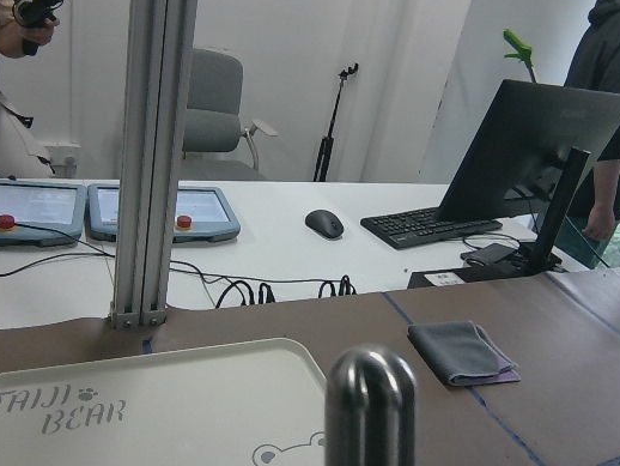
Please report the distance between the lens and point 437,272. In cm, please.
112.7 centimetres from the camera.

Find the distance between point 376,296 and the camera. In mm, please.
It's about 923 millimetres away.

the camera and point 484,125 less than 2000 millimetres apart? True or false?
True.

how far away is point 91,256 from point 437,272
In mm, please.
Straight line: 673 millimetres.

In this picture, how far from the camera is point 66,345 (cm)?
67.4 centimetres, roughly.

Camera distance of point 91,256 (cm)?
I'd estimate 105.7 centimetres.

